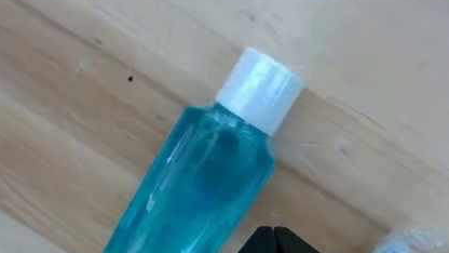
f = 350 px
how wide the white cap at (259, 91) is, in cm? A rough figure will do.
The estimated width of the white cap at (259, 91) is 2 cm.
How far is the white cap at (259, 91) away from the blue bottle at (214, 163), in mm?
The white cap at (259, 91) and the blue bottle at (214, 163) sit about 27 mm from each other.
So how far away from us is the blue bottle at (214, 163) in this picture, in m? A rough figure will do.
Along the camera's viewing axis, the blue bottle at (214, 163) is 0.11 m out.
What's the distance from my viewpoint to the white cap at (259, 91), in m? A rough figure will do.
Relative to the camera, the white cap at (259, 91) sits at a depth of 0.11 m.
